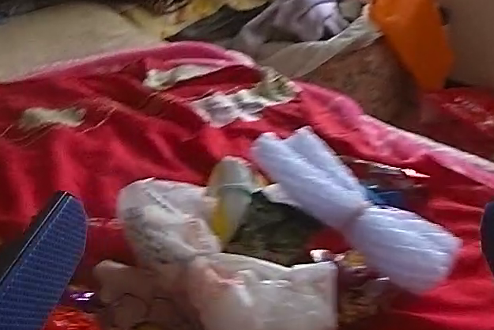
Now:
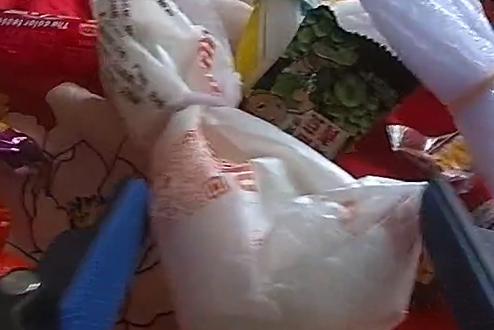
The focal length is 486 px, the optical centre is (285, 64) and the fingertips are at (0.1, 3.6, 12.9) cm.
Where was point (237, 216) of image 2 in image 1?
[237, 296]
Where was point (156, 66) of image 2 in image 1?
[171, 241]
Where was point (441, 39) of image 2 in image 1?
[325, 197]
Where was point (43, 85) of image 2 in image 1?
[88, 264]
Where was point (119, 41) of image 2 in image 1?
[145, 232]
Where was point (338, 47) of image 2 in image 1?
[271, 211]
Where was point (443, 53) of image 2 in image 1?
[327, 204]
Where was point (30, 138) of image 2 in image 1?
[95, 293]
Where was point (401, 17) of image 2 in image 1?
[302, 190]
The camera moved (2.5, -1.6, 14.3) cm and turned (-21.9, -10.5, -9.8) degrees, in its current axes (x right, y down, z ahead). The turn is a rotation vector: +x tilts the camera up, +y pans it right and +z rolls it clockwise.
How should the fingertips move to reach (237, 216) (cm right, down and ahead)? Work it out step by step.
Same point in image 1: (237, 296)
Lens distortion: too large to triangulate
Depth by eye ≈ 11.1 cm
Right of the camera = (x - centre x) × depth / focal length = (237 - 285) × 11.1 / 486 = -1.1 cm
Down from the camera = (y - centre y) × depth / focal length = (216 - 64) × 11.1 / 486 = 3.5 cm
Offset = (right, down, depth) - fingertips = (-1.1, 3.5, 11.1) - (0.1, 3.6, 12.9) = (-1.2, -0.1, -1.8) cm
Between the fingers? yes
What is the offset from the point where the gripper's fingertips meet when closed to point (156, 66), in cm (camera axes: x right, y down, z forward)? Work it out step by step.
Same point in image 1: (171, 241)
Lens distortion: too large to triangulate
Depth by eye ≈ 15.4 cm
Right of the camera = (x - centre x) × depth / focal length = (156 - 285) × 15.4 / 486 = -4.1 cm
Down from the camera = (y - centre y) × depth / focal length = (66 - 64) × 15.4 / 486 = 0.1 cm
Offset = (right, down, depth) - fingertips = (-4.1, 0.1, 15.4) - (0.1, 3.6, 12.9) = (-4.2, -3.5, 2.5) cm
Between the fingers? no
